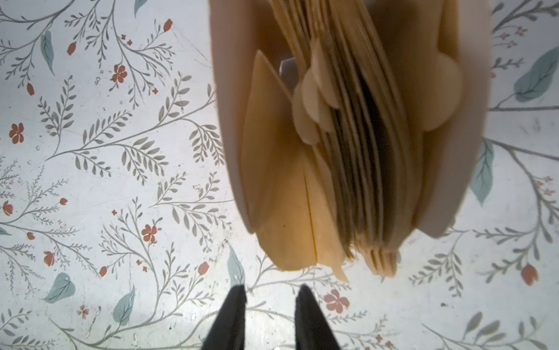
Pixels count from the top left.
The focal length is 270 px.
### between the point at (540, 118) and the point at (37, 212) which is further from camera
the point at (37, 212)

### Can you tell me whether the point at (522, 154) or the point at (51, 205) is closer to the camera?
the point at (522, 154)

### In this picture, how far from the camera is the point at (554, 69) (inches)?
approx. 6in

